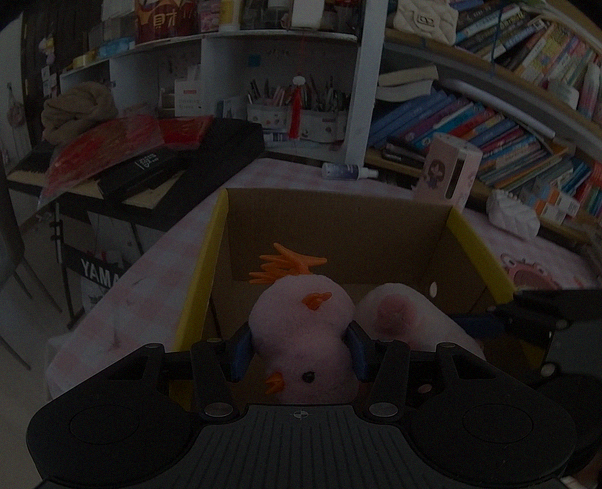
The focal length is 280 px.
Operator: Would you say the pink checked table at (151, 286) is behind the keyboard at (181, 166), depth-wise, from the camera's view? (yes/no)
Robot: no
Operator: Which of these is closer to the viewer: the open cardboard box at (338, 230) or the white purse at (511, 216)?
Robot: Of the two, the open cardboard box at (338, 230) and the white purse at (511, 216), the one nearest the camera is the open cardboard box.
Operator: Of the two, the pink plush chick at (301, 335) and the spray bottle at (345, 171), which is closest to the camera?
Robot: Between the pink plush chick at (301, 335) and the spray bottle at (345, 171), the lens is nearest to the pink plush chick.
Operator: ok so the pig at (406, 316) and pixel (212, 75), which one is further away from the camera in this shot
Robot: Between the pig at (406, 316) and pixel (212, 75), the one lying at greater depth is pixel (212, 75).
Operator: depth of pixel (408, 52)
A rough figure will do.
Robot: The camera sees pixel (408, 52) at a depth of 474 mm.
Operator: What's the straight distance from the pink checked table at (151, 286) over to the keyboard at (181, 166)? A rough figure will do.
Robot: The pink checked table at (151, 286) and the keyboard at (181, 166) sit about 294 mm from each other.
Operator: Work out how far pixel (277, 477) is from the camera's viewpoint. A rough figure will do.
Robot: From where the picture was taken, pixel (277, 477) is about 40 mm away.
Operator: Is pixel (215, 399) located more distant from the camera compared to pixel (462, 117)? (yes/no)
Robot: no
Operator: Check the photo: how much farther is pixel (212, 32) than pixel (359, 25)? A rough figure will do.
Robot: The depth gap between pixel (359, 25) and the farther pixel (212, 32) is 120 mm.
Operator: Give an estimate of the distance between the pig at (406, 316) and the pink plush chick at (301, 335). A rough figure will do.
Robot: The real-world distance between the pig at (406, 316) and the pink plush chick at (301, 335) is approximately 63 mm.
